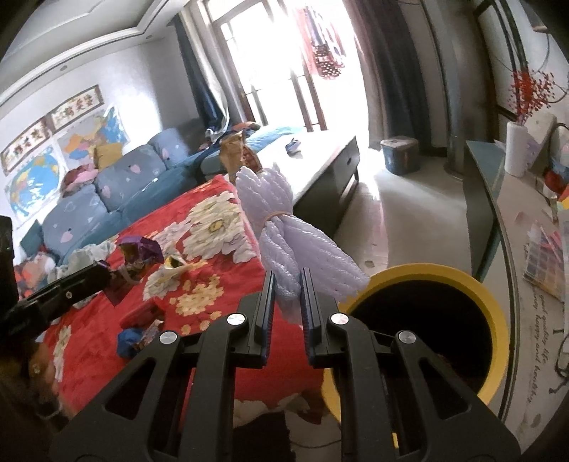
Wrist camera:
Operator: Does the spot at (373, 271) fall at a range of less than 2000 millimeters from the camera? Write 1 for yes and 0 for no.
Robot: 1
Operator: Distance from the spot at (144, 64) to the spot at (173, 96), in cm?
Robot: 80.6 centimeters.
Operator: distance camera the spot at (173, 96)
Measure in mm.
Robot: 2689 millimeters.
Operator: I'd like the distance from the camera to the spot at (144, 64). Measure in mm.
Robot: 2144 millimeters.
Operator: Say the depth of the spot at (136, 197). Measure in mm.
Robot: 1882 millimeters.
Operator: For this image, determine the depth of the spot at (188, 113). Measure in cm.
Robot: 296.1 centimeters.
